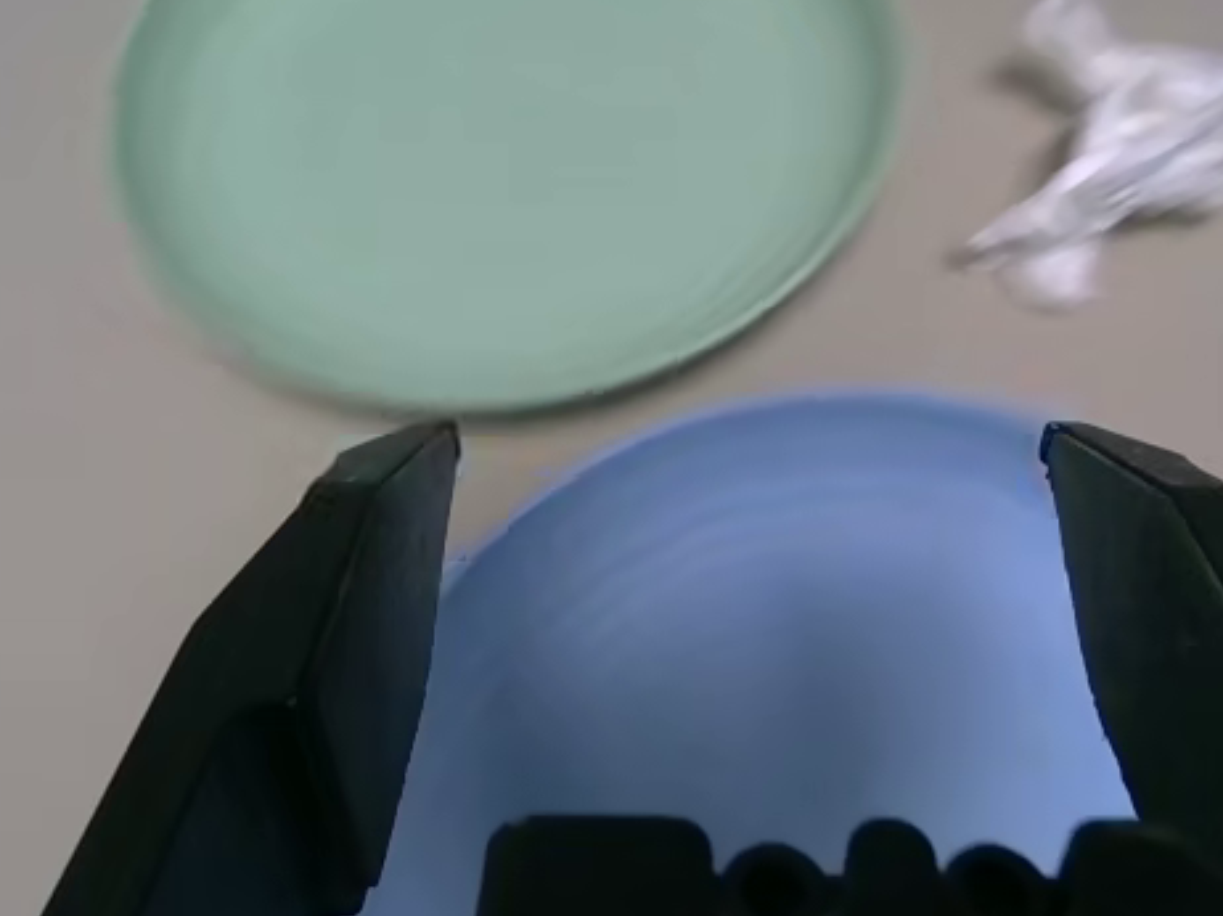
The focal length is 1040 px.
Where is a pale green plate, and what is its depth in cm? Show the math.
Pixel: (509, 101)
Opposite edges: (117, 109), (893, 109)
Span in the image = 893 − 117 = 776 px
True span ≈ 18.6 cm
Depth = focal length × true span ÷ span in the image = 1040 × 18.6 ÷ 776 = 24.9 cm
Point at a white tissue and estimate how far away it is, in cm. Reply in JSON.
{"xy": [1181, 128], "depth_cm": 24.0}
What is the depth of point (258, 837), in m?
0.08
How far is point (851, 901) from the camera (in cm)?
6.0
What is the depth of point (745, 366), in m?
0.24
